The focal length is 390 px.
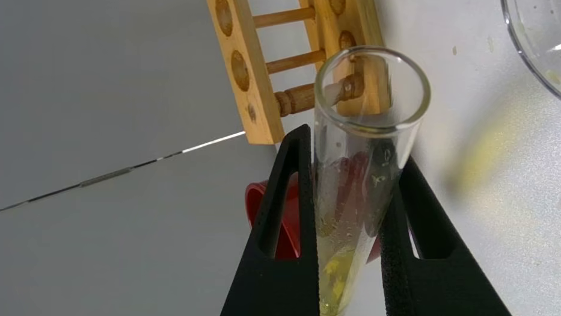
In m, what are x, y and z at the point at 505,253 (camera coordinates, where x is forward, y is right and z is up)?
(0.196, 0.119, -0.050)

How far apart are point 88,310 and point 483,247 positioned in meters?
0.362

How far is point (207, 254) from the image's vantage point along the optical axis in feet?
1.406

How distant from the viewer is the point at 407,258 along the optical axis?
0.261 ft

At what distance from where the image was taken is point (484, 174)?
192mm

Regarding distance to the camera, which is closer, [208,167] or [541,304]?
[541,304]

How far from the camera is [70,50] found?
365 millimetres

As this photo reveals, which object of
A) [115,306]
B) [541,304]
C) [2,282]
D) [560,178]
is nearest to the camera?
[560,178]

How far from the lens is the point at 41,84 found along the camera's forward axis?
35.9 cm

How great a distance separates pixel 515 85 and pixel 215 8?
15.5cm

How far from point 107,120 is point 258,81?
9.44 inches

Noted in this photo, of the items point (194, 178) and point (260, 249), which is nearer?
point (260, 249)

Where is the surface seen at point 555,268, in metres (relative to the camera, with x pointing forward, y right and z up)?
(0.172, 0.129, -0.052)

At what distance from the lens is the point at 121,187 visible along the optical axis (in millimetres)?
391

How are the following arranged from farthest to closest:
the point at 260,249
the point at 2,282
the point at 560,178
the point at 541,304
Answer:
the point at 2,282 → the point at 541,304 → the point at 560,178 → the point at 260,249

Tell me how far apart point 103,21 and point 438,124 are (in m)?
0.320

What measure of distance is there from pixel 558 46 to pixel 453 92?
0.077 meters

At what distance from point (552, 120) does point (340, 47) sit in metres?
0.133

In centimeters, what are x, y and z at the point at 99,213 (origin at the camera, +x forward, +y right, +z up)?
(38.6, -17.3, -5.3)

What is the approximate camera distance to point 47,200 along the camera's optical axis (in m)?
0.369

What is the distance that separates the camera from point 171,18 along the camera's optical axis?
1.291 feet

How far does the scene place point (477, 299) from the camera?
69 millimetres
